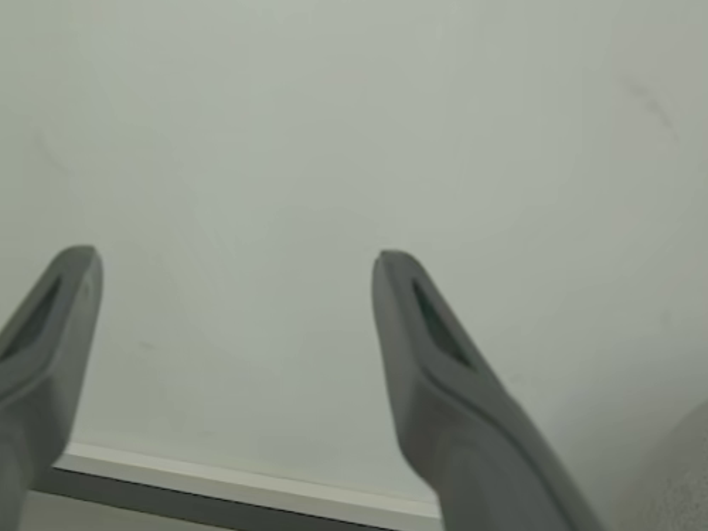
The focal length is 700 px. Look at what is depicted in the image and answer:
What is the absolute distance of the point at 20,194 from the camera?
0.529 meters

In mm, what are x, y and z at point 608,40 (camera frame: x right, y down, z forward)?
(150, -137, 435)

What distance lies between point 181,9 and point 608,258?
336 mm

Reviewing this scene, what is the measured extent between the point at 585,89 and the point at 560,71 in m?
0.020

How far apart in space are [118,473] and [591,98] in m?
0.514

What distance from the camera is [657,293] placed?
20.10 inches

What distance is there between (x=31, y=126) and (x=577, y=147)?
392 millimetres

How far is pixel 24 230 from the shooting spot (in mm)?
544

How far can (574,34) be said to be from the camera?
0.435 metres

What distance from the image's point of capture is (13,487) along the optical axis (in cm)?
7.6

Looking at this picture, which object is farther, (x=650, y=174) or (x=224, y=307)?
(x=224, y=307)

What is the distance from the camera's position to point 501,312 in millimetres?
531

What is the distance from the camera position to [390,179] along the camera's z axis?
490mm

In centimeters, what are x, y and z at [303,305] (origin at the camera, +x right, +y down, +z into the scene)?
(-4.2, 3.0, 54.7)

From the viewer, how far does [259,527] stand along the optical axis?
2.151 ft

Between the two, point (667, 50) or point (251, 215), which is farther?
point (251, 215)

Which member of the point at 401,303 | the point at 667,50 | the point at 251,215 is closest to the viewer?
the point at 401,303

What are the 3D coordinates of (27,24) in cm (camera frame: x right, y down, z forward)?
(-23.5, -17.5, 46.2)

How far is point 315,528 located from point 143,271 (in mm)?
289

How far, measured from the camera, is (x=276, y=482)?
0.634 m

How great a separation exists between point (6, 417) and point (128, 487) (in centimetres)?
64.2

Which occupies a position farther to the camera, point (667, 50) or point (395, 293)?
point (667, 50)

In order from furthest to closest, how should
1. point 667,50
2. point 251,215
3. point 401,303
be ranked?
point 251,215 > point 667,50 > point 401,303
